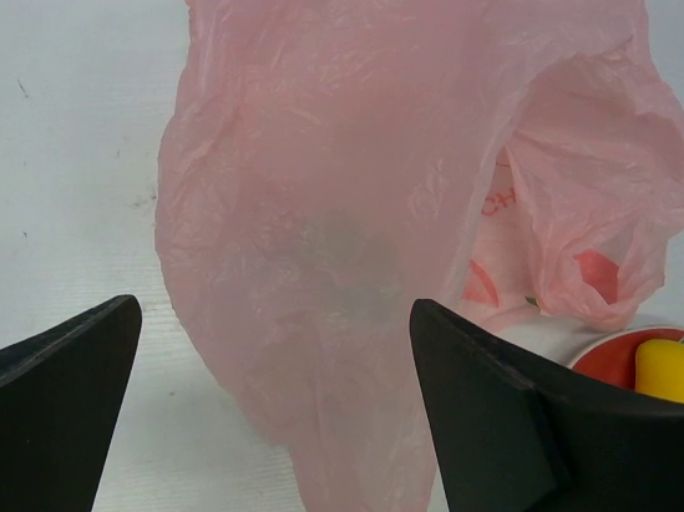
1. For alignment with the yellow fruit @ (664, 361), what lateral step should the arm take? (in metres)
right 0.248 m
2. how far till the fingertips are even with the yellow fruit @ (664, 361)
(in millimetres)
67 mm
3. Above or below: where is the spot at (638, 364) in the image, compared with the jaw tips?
below
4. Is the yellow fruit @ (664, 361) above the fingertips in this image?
no
